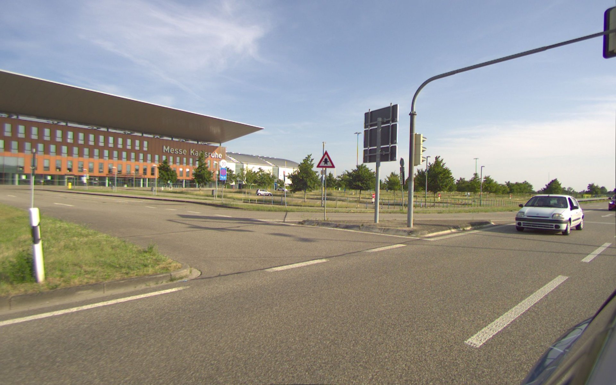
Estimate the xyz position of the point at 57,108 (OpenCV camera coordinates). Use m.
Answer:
(-61.77, -19.30, 79.78)

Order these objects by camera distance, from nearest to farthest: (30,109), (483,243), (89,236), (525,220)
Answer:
(89,236) → (483,243) → (525,220) → (30,109)

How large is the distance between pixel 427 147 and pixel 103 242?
10.6 metres

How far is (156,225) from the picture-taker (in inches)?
483

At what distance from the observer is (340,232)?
1102cm

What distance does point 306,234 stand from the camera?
10408 millimetres

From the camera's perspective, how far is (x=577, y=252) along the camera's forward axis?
7.75 m

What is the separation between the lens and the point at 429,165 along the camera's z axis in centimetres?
5516

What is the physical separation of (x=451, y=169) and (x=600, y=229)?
43.4m

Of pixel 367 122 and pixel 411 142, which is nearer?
pixel 411 142

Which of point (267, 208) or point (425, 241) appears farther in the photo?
point (267, 208)

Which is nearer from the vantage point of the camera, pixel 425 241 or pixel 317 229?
pixel 425 241

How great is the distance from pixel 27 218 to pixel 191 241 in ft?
26.3

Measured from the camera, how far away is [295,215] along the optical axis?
17.5m

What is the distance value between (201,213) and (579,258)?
16.0 meters

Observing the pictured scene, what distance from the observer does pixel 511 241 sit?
9.43 meters

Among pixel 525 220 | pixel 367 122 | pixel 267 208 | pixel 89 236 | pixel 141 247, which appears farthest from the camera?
pixel 267 208

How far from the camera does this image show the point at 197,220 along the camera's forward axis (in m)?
14.2

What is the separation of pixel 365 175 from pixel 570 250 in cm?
5463

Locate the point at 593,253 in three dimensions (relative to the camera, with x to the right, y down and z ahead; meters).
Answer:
(6.88, 1.48, 7.57)

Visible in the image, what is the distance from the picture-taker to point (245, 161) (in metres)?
60.4

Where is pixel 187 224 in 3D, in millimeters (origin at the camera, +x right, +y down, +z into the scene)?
(-4706, 1384, 12835)

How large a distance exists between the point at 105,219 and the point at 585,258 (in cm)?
1636
